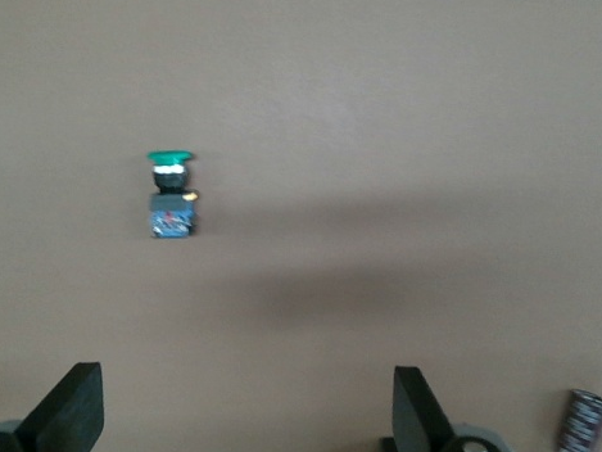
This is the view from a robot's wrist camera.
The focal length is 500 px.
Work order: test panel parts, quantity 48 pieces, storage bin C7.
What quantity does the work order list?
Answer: 48 pieces
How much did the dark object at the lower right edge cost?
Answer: The photo can't tell.
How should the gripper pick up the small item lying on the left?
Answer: Grip it gently around its blocky lower part, without pressing on the rounded top.
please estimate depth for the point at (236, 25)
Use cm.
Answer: 44.1
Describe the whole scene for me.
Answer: A plain greyish-beige surface fills most of the view, with a small green-topped item with a black middle and a blue lower part lying on the left. Two dark gripper fingers reach in from the bottom edge. A dark object with pale markings is partly cut off at the lower right.
